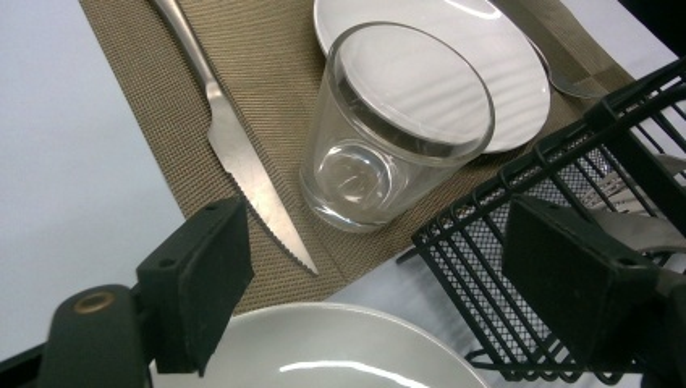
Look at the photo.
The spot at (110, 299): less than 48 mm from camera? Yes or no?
No.
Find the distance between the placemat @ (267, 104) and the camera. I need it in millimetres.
The placemat @ (267, 104) sits 220 mm from the camera.
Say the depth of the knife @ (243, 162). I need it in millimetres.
Along the camera's viewing axis, the knife @ (243, 162) is 193 mm out.
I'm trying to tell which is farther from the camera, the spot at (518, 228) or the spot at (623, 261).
Of the spot at (518, 228) and the spot at (623, 261), the one sitting further away is the spot at (518, 228).
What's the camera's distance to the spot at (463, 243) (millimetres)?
From the lens, the spot at (463, 243) is about 162 mm away.
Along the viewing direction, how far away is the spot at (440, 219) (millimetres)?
Along the camera's viewing axis, the spot at (440, 219) is 157 mm out.
